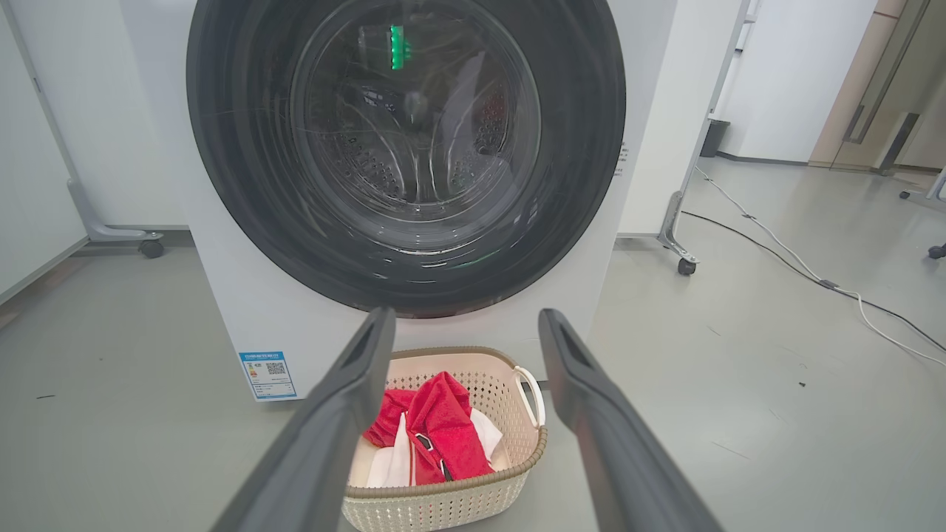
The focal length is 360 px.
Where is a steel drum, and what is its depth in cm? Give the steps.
Pixel: (383, 162)
Opposite edges: (303, 137), (536, 101)
Size in the image = sqrt((536 - 303)**2 + (137 - 101)**2) = 236 px
Real size ~ 28.3 cm
Depth = focal length * real size / size in the image = 360 * 28.3 / 236 = 43.2 cm
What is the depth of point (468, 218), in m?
0.51
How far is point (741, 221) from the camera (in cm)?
164.5
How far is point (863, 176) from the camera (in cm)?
296.2
